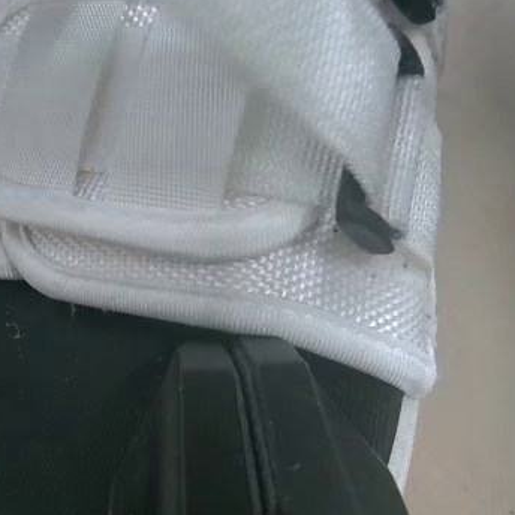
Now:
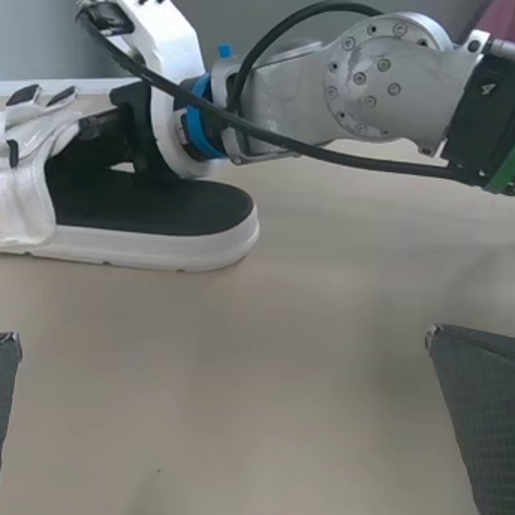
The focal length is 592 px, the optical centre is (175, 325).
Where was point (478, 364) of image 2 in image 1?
on the gripper
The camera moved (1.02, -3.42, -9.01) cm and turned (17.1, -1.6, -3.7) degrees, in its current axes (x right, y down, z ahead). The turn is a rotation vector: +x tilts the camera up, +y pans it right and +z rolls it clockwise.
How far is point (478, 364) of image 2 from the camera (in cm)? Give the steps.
Same point in image 1: it moves with the camera, so can't triangulate
Estimated depth ≈ 8.5 cm
